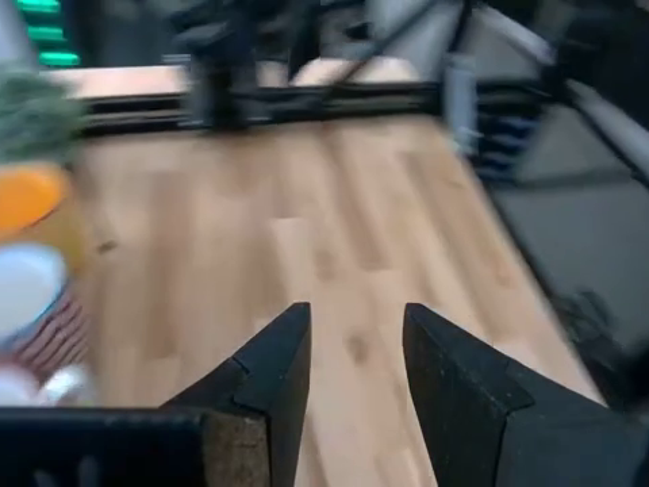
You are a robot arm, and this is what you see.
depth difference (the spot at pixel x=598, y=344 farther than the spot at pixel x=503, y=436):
43.0 cm
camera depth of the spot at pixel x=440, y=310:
53.3 cm
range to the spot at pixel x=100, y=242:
54.1 cm
